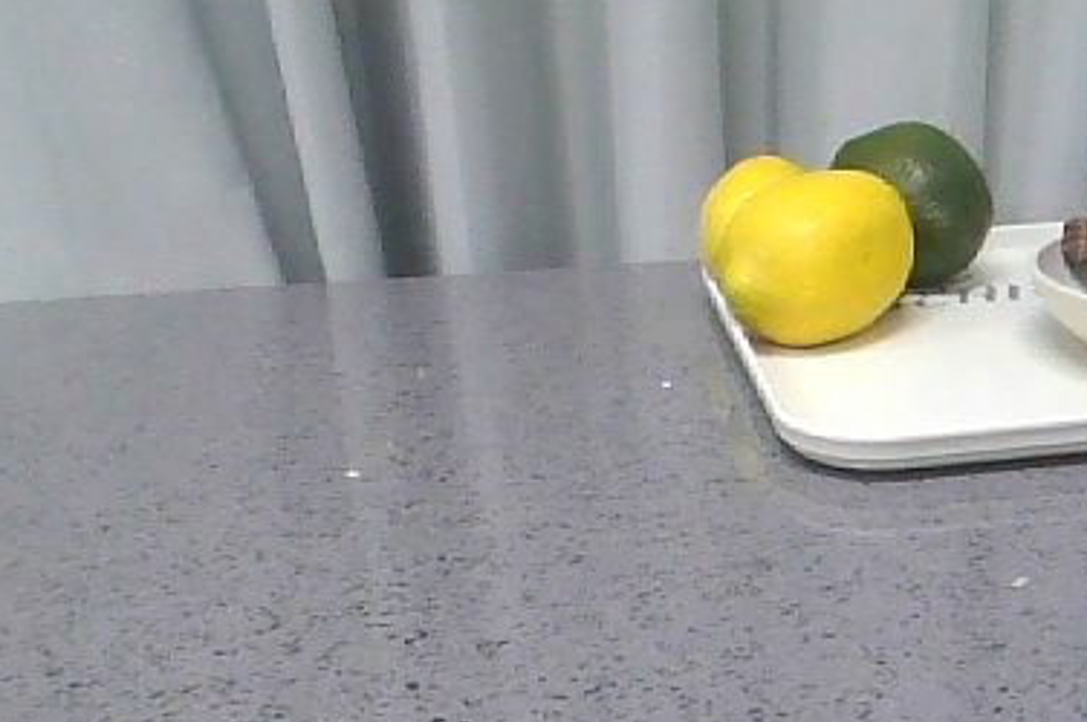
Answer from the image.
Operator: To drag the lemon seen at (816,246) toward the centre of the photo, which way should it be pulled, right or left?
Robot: left
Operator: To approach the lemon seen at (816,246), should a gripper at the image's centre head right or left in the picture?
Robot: right
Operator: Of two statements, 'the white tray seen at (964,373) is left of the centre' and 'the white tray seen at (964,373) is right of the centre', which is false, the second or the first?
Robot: the first
